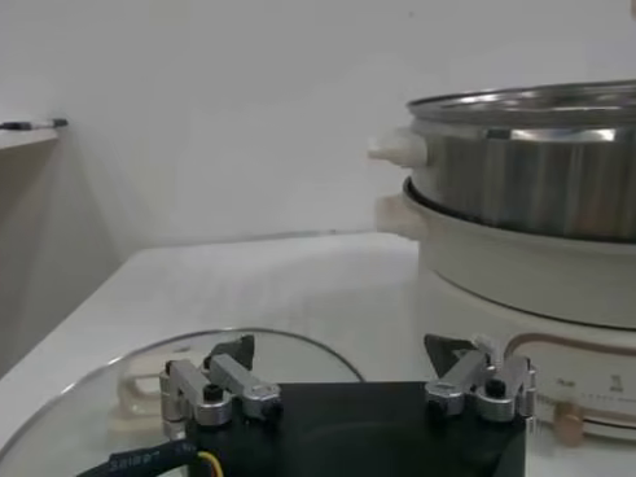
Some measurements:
How far would I have to move to get from the spot at pixel (535, 325) to the spot at pixel (152, 415) in a straight line in cm?

27.8 cm

How far would I have to move to get from the spot at pixel (62, 383) to the spot at pixel (264, 186) in a straight line in cm?

42.0 cm

How far would I have to move to get from the spot at pixel (123, 410) to the spot at pixel (253, 311) in a straight line in cm?

20.6 cm

Which is further into the scene, the spot at pixel (152, 415) or the spot at pixel (268, 357)?

the spot at pixel (268, 357)

